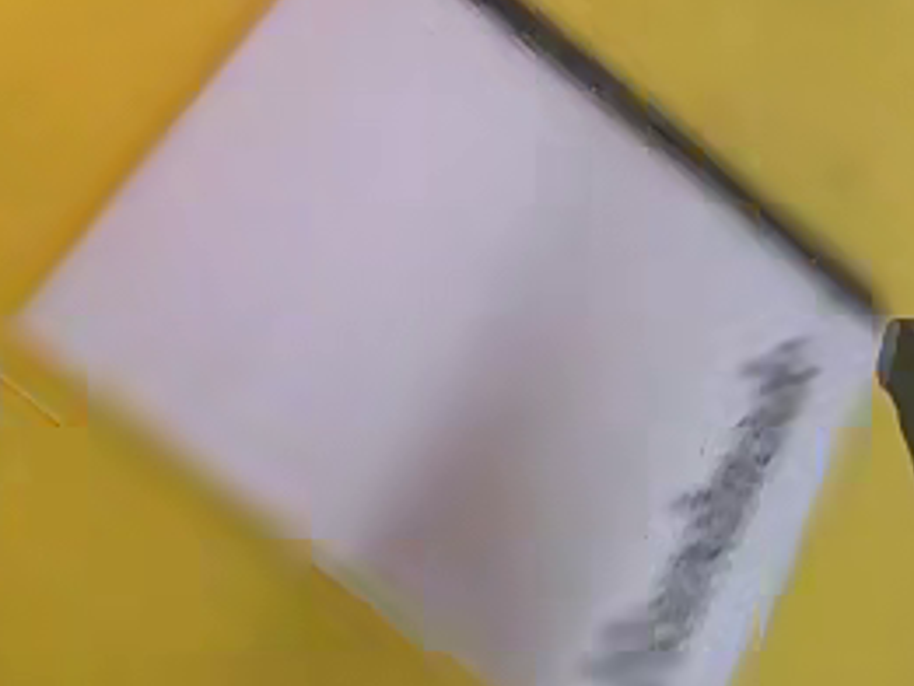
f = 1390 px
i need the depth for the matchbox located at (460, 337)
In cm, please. 15.9 centimetres
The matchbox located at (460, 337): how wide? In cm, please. 9.0 centimetres
